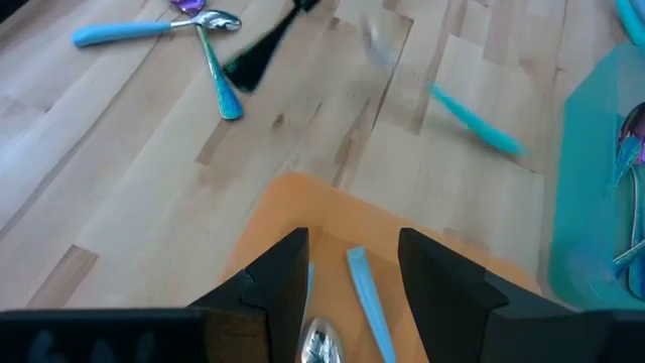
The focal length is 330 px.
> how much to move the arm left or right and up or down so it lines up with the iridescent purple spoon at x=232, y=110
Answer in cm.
9.6cm left, 1.8cm up
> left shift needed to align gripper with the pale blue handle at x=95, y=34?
yep
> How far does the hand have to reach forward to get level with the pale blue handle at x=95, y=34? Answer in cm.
23.6cm
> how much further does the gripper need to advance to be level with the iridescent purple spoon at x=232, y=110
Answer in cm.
20.5cm
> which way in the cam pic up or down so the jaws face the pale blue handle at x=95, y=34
up
